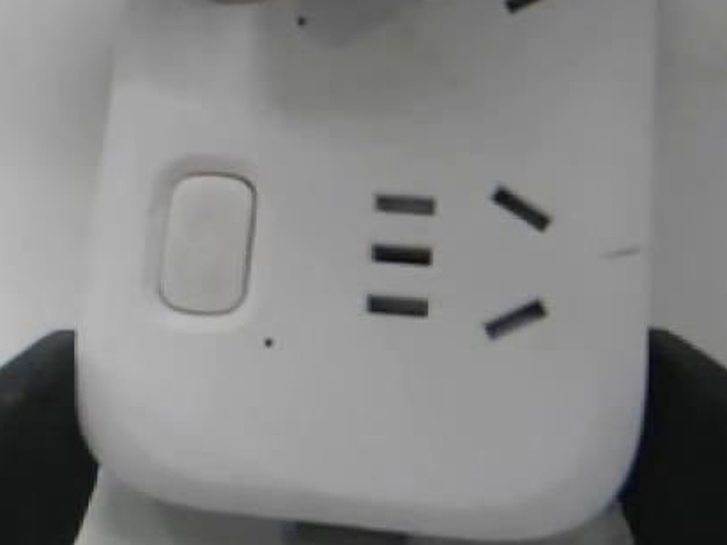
**Question:** Camera distance of point (496,515)?
Options: 1.9 in | 4.0 in
**Answer:** 4.0 in

**Question:** Camera distance of point (478,230)?
Options: 4.2 in | 2.4 in
**Answer:** 4.2 in

**Question:** Camera distance of point (290,61)?
Options: 7.3 in | 4.4 in | 12.0 in
**Answer:** 4.4 in

**Question:** Camera distance of point (358,43)?
Options: 4.4 in | 1.0 in | 0.4 in | 2.0 in
**Answer:** 4.4 in

**Question:** Camera distance of point (335,386)?
Options: 4.1 in | 7.1 in | 1.4 in | 2.4 in
**Answer:** 4.1 in

**Question:** Camera distance of point (485,257)?
Options: 4.1 in | 2.9 in | 2.1 in | 5.9 in
**Answer:** 4.1 in

**Question:** How far is point (428,492) from me, looking through this camera?
Options: 4.0 in | 2.5 in
**Answer:** 4.0 in

**Question:** Not the pixel distance, the real one: how far is point (358,43) from point (428,492)?
Options: 4.8 in | 2.2 in | 3.3 in | 7.1 in
**Answer:** 2.2 in

